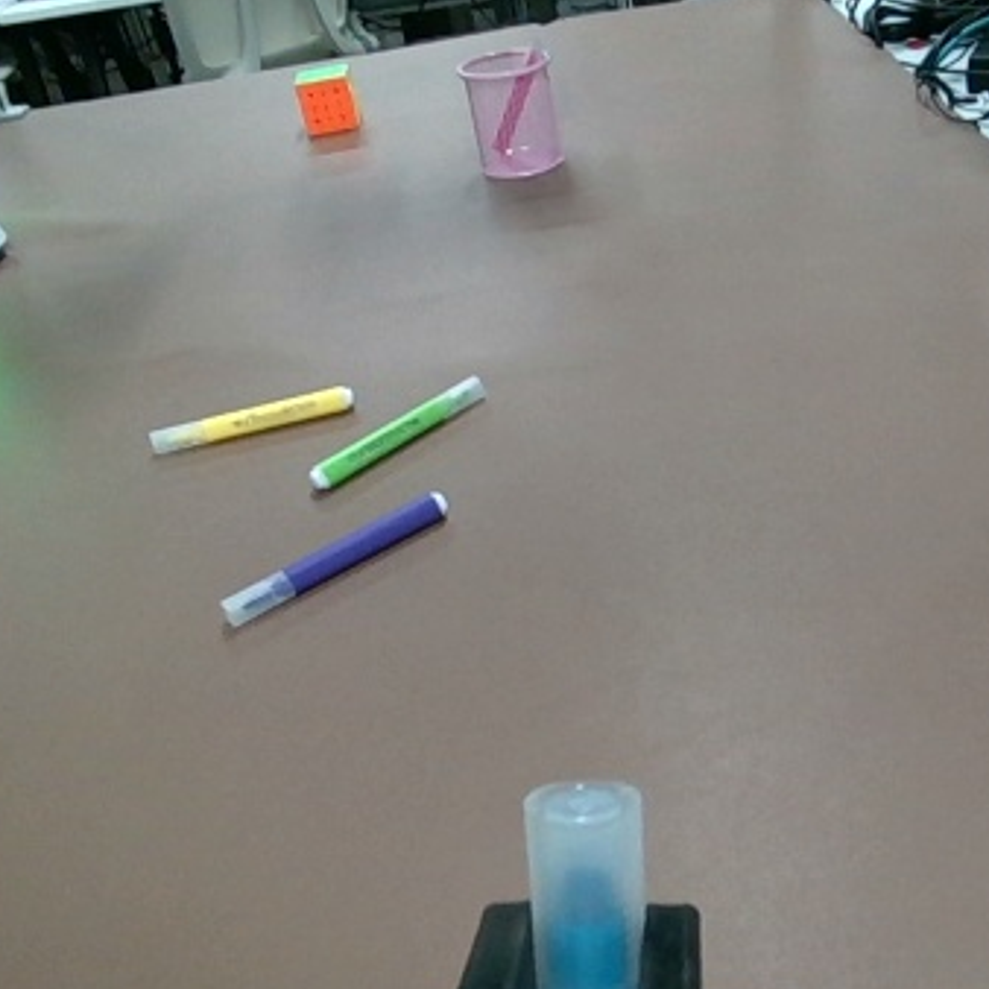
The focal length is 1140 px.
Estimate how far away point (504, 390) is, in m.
0.755
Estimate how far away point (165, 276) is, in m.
1.007
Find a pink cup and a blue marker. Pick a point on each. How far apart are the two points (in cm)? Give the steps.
Pink cup: at (510, 112), depth ≈ 107.2 cm
Blue marker: at (583, 978), depth ≈ 14.7 cm
Difference across the image ≈ 49.4 cm
Depth difference = 107.2 - 14.7 = 92.5 cm
Total distance = √(difference across the image² + depth difference²) = √(49.4² + 92.5²) = 104.9 cm
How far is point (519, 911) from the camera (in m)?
0.155
